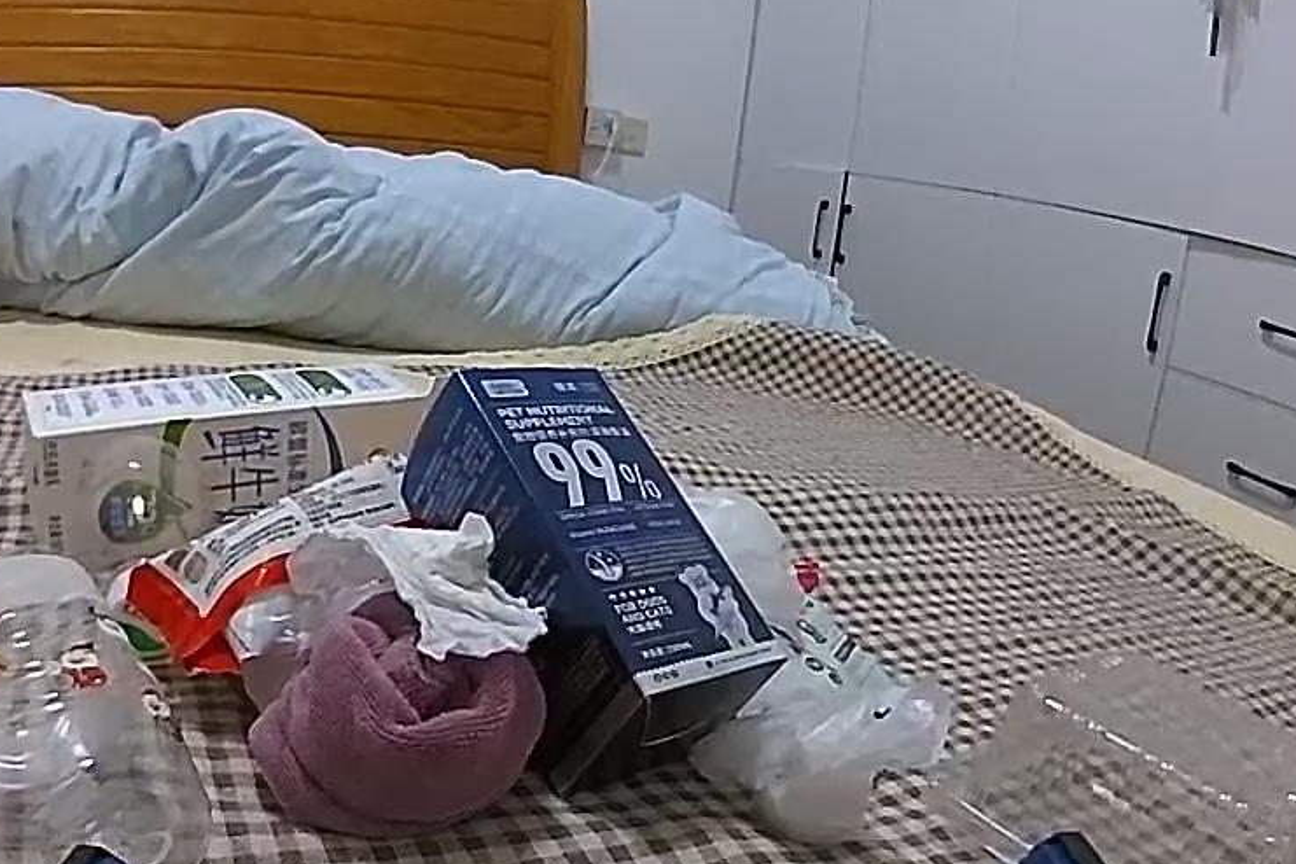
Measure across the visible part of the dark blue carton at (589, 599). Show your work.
Physical span ≈ 13.7 cm
Endpoints: (444, 387), (689, 745)
Span in the image = √((689 − 444)² + (745 − 387)²) = 434 px
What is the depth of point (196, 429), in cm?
46.5
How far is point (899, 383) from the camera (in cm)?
101.6
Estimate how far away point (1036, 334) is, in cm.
167.1
